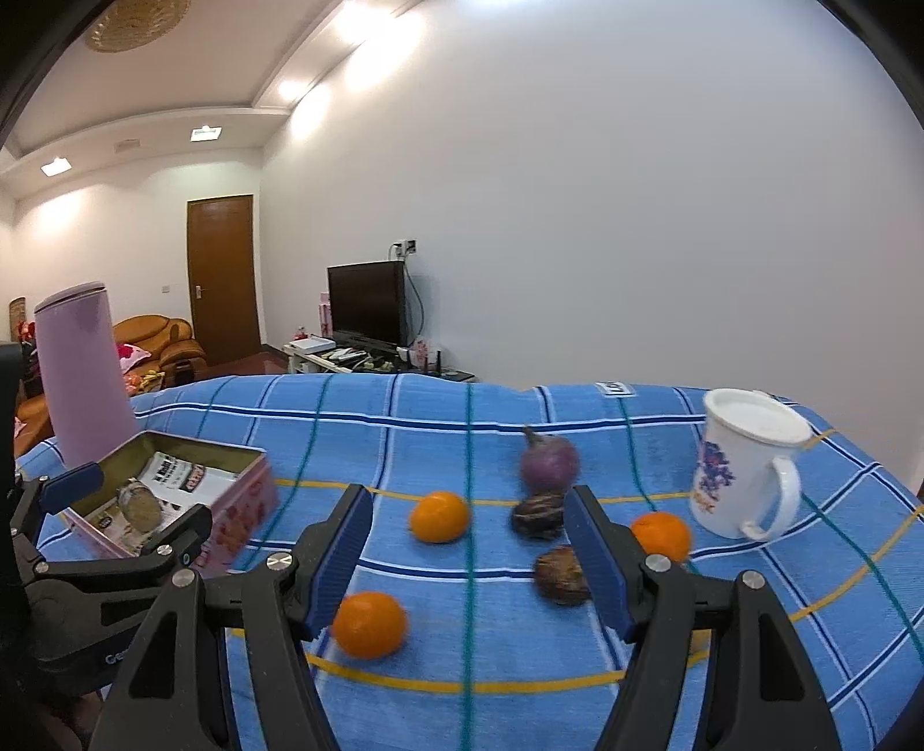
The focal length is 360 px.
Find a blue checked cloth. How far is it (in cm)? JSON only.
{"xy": [543, 668], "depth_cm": 14.1}
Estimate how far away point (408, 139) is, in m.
1.562
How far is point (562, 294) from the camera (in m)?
1.276
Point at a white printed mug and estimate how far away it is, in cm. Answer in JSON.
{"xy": [752, 439], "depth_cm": 18.4}
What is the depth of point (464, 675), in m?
0.139
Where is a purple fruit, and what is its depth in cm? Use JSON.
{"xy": [550, 465], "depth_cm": 27.0}
